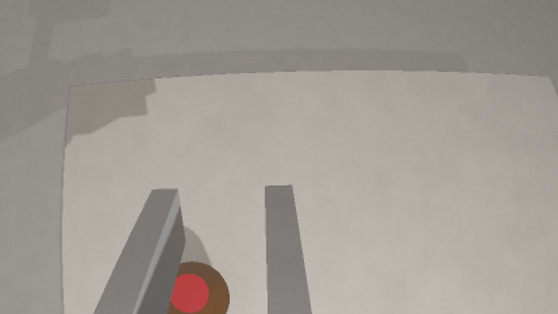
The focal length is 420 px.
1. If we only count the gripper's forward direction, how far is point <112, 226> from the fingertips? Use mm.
Approximately 308 mm
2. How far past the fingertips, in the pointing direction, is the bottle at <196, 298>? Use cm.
Approximately 13 cm
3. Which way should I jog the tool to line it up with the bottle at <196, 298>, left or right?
Left
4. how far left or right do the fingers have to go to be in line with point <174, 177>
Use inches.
Left 4 in
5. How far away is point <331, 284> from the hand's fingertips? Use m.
Approximately 0.40 m
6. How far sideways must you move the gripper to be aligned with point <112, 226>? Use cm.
Left 17 cm
